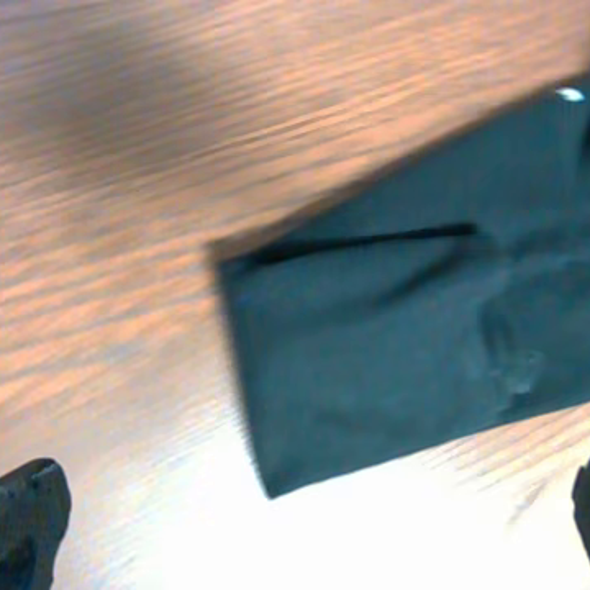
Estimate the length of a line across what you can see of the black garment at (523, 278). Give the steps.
Actual span ≈ 18.7 cm
Endpoints: (480, 128), (560, 407)
Apparent span = √((560 - 480)² + (407 - 128)²) = 290 px
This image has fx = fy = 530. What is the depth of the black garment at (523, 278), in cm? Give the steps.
Depth = focal length × actual span / apparent span = 530 × 18.7 / 290 = 34.2 cm
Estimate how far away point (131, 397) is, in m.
0.288
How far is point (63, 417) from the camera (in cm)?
27.9
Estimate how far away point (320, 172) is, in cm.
32.2
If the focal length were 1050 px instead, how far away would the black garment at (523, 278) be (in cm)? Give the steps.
Depth = focal length × actual span / apparent span = 1050 × 18.7 / 290 = 67.7 cm
